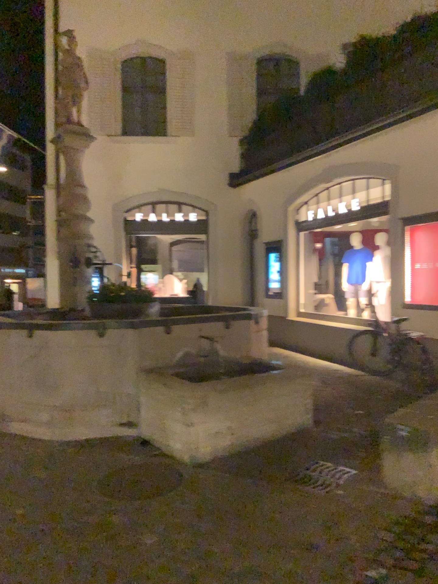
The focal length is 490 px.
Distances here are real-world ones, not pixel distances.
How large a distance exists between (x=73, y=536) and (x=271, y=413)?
6.52 feet

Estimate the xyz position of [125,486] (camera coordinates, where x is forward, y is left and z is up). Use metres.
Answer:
(3.55, 0.67, -1.46)

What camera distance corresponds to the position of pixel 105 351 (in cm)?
470

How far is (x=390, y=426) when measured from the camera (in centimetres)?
345

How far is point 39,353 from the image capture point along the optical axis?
4.66 m

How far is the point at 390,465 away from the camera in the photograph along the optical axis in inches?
148

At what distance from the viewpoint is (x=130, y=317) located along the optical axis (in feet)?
15.6

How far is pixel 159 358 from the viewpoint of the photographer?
4.91 meters

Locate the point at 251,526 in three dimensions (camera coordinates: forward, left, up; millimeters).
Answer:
(2965, -200, -1467)

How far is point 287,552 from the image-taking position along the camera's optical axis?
269 centimetres

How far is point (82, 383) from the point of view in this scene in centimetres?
468

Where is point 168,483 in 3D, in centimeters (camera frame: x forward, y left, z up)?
(357, 36, -145)

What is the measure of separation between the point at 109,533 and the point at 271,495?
3.66 feet

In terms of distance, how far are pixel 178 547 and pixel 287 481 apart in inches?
43.4

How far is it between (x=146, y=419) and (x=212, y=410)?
0.66 metres

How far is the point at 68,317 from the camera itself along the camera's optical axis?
4707 millimetres

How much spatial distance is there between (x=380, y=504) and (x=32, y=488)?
2.46 metres
